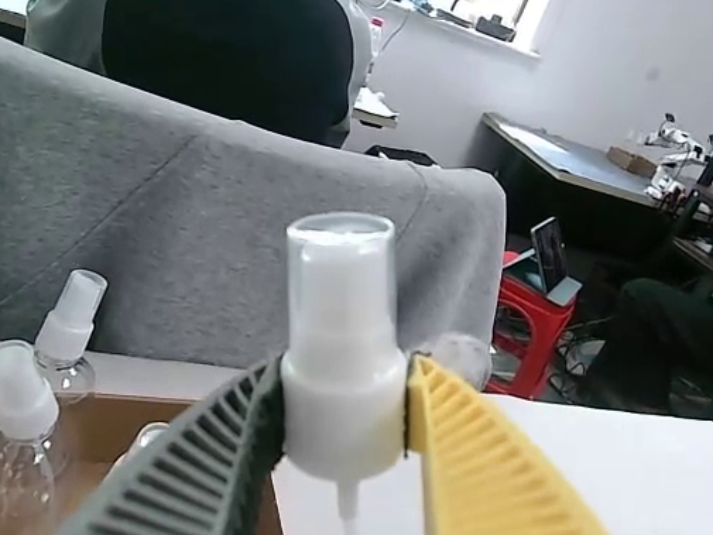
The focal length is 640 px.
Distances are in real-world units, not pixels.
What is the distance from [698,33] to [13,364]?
2.851 metres

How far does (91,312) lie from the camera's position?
321mm

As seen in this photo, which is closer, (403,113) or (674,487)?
(674,487)

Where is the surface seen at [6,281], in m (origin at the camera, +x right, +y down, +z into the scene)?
(-0.271, 0.011, 0.494)

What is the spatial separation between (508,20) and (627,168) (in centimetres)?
74.0

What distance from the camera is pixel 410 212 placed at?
20.76 inches

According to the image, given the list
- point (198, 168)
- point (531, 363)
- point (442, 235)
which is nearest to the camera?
point (198, 168)

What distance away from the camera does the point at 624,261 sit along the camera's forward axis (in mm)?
2383

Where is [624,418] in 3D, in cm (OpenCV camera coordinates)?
(27.4, 15.4, 66.2)

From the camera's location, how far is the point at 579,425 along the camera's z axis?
24.47 inches

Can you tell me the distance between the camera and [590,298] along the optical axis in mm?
2315

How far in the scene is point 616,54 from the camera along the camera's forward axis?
96.78 inches

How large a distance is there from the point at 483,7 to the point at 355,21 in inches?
63.90

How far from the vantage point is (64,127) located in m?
0.446

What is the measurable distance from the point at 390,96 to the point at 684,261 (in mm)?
1157

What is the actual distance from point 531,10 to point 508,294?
3.799 feet

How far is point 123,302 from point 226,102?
39.8 centimetres

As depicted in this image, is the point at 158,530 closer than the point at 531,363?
Yes

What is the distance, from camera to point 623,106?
8.439 ft

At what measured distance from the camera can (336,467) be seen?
0.114 meters

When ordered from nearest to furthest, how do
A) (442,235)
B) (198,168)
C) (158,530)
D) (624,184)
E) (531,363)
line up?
1. (158,530)
2. (198,168)
3. (442,235)
4. (531,363)
5. (624,184)

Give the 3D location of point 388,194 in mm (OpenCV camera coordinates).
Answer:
(26, -59, 509)
